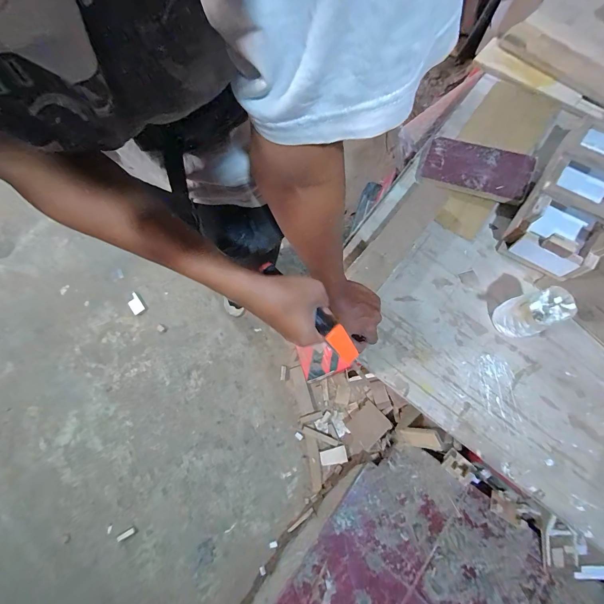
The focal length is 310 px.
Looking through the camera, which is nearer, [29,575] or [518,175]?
[518,175]

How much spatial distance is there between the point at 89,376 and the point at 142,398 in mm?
240

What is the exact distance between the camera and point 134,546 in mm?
1099

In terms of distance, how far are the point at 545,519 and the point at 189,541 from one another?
3.734ft

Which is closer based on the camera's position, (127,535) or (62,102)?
(62,102)

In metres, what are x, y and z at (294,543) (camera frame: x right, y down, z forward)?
(-0.025, 0.787, 1.016)

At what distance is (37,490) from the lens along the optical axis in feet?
3.704

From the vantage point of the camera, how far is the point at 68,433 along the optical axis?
3.999ft

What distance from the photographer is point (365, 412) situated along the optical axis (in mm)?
1149

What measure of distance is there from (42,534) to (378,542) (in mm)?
1133

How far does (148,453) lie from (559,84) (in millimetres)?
1600

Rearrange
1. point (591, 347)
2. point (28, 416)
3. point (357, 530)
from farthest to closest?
1. point (28, 416)
2. point (357, 530)
3. point (591, 347)

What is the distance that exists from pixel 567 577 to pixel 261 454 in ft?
3.228

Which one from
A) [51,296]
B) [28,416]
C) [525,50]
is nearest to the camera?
[525,50]

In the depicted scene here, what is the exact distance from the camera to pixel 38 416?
124.8 cm

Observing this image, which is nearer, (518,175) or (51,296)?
(518,175)

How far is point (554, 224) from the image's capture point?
56.4 cm

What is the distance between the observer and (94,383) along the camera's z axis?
4.118 ft

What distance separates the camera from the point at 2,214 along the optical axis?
145.5cm

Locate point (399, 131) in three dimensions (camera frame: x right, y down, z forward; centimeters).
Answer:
(24.3, -42.7, 77.9)

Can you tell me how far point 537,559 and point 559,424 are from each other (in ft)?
2.449

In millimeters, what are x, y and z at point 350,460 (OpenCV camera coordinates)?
(172, 568, 1114)

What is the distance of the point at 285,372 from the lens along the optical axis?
4.059 ft
